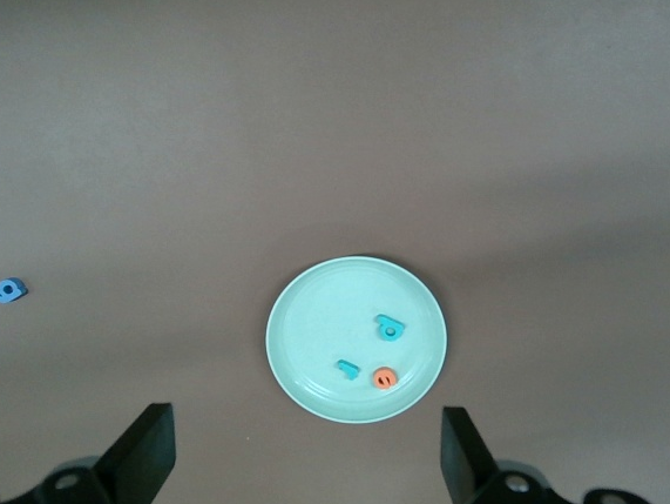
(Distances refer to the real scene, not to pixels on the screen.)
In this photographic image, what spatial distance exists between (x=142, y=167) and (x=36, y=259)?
6.61 inches

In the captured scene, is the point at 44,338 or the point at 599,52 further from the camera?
the point at 44,338

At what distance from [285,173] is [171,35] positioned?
0.176 m

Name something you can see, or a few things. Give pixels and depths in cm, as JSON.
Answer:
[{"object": "red letters", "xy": [385, 378], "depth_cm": 52.4}, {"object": "green plate", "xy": [316, 320], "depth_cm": 51.5}]

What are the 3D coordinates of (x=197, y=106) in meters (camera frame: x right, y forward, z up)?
(-0.142, 0.469, 0.150)

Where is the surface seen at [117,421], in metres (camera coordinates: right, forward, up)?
(-0.269, 0.563, -0.210)

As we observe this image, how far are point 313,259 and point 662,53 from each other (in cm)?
40.7

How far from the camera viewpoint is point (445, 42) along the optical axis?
445mm

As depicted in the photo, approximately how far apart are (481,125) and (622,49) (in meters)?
0.152

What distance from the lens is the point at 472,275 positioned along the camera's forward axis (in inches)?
19.68

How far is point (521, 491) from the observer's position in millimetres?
100

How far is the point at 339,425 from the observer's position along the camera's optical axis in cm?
55.2

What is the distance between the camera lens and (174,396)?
55.2 centimetres

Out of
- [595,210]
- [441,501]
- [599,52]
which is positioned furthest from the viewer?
[441,501]

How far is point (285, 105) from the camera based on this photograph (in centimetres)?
46.5

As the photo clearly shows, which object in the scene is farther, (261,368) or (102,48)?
(261,368)

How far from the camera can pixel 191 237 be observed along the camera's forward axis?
0.503m

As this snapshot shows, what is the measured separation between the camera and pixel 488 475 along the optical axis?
111 mm
